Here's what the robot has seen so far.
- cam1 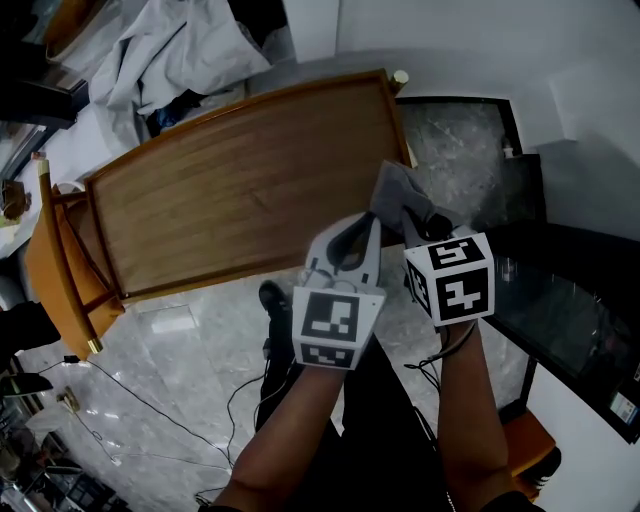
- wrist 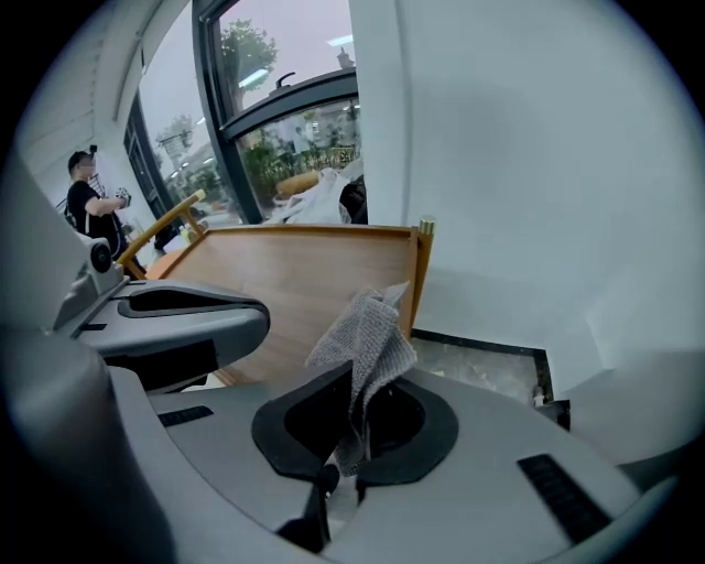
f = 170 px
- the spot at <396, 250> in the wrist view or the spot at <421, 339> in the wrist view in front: the spot at <396, 250> in the wrist view
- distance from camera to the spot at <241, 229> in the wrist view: 37.6 centimeters
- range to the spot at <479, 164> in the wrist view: 27.7 centimeters
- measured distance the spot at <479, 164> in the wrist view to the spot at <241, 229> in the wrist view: 59.8 centimeters
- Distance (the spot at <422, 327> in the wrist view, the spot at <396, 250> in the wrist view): 59.9 centimeters
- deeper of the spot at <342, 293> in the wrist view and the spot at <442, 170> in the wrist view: the spot at <442, 170> in the wrist view
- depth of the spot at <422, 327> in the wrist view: 72.9 centimeters
